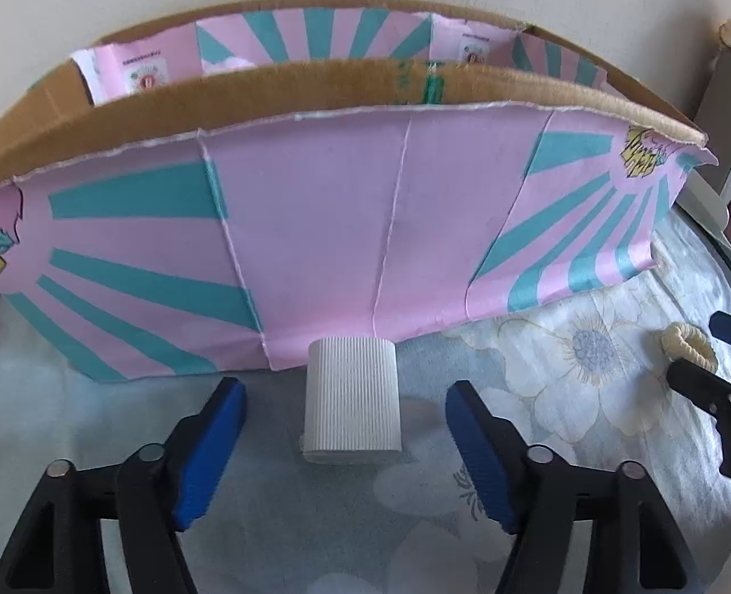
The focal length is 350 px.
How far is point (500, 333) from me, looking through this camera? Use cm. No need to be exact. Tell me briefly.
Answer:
The z-distance from the camera to point (500, 333) is 15cm.
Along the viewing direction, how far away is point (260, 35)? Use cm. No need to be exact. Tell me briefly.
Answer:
Measured from the camera, point (260, 35) is 17cm away.
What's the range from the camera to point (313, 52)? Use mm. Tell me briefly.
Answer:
In camera coordinates, point (313, 52) has a depth of 190mm.
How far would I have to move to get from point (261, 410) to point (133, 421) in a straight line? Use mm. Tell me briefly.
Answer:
In the real scene, point (261, 410) and point (133, 421) are separated by 55mm, point to point.
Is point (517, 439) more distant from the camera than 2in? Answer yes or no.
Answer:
yes
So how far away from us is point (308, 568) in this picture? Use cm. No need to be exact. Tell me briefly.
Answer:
From the viewpoint of this photo, point (308, 568) is 9cm away.
